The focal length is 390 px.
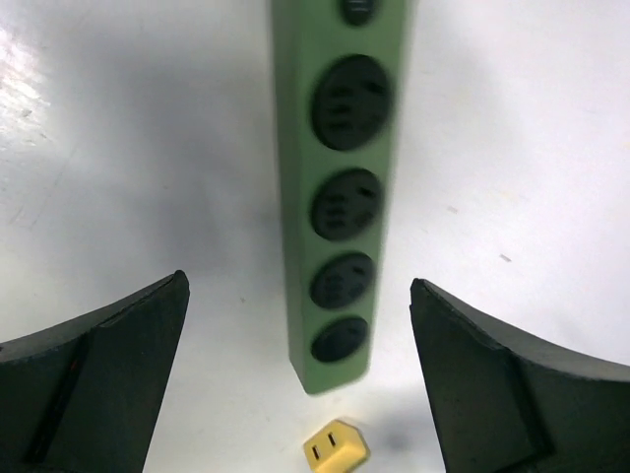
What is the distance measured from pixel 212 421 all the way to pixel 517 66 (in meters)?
0.295

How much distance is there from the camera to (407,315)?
11.57 inches

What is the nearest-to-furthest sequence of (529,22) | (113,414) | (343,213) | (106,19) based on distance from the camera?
(113,414), (106,19), (343,213), (529,22)

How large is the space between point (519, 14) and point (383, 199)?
0.399 feet

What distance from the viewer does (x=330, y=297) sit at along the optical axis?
0.201 meters

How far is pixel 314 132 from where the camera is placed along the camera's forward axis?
0.150 m

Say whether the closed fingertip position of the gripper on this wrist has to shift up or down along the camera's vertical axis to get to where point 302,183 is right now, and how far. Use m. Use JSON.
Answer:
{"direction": "up", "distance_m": 0.041}

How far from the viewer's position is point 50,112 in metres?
0.139

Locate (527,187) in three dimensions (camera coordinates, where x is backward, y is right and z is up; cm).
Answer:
(-27.2, 15.2, 3.6)

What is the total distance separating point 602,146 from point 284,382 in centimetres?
29.1

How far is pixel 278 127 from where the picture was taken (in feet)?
0.561

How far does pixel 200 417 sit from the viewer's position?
261 millimetres

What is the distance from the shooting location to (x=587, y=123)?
262 millimetres

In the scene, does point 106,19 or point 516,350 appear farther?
point 106,19

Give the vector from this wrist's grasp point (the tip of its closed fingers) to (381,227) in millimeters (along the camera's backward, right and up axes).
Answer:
(-43, 40, 24)

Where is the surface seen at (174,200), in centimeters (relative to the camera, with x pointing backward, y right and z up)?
(-17.4, -6.3, 1.7)

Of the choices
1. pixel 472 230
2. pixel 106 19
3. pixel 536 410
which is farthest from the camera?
pixel 472 230

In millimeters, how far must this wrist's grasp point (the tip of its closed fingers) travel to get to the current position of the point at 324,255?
39

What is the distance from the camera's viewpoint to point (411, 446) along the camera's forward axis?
0.432m

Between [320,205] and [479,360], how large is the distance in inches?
3.77

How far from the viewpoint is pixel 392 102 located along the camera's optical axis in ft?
0.514

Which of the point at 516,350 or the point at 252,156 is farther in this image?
the point at 252,156

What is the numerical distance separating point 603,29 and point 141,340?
290 mm

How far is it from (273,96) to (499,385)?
0.457ft

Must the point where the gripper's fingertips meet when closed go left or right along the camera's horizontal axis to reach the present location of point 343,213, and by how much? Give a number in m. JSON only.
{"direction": "right", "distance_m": 0.019}

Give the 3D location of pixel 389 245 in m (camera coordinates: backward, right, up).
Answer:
(-0.246, 0.048, -0.004)

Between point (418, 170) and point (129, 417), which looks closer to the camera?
point (129, 417)
